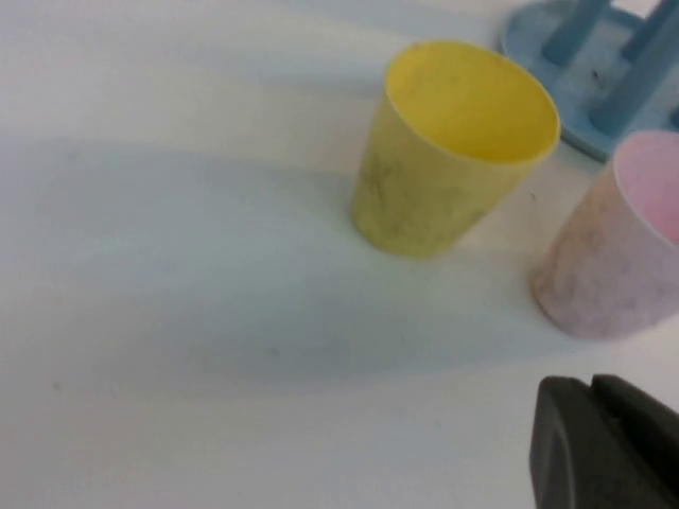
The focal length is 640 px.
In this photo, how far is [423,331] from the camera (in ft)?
1.049

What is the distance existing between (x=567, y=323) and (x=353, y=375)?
0.375 feet

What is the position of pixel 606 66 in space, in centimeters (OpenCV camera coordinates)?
(21.0, -15.3, 50.1)

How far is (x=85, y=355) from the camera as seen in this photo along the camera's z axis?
0.273m

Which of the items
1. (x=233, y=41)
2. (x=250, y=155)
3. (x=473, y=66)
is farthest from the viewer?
(x=233, y=41)

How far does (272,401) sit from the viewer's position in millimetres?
279

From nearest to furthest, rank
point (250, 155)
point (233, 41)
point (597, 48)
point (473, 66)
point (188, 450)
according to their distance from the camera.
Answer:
point (188, 450), point (473, 66), point (250, 155), point (233, 41), point (597, 48)

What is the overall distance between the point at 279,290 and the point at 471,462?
11.9 cm

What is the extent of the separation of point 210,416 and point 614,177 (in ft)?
0.652

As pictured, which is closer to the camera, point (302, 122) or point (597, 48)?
point (302, 122)

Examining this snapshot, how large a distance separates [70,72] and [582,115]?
340mm

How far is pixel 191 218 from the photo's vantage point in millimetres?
331

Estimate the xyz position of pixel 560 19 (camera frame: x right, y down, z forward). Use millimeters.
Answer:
(183, -199, 526)

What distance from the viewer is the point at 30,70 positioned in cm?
37.2

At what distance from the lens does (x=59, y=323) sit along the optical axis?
280mm

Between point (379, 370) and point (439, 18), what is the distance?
0.324 metres

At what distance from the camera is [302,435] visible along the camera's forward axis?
0.273m

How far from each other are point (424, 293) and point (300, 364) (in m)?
0.081

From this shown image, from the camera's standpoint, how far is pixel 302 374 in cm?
29.0

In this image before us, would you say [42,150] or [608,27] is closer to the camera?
[42,150]

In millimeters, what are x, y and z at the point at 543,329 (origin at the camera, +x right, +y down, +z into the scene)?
(109, 35, 336)

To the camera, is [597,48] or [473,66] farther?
[597,48]

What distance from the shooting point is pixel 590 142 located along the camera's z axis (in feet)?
1.409
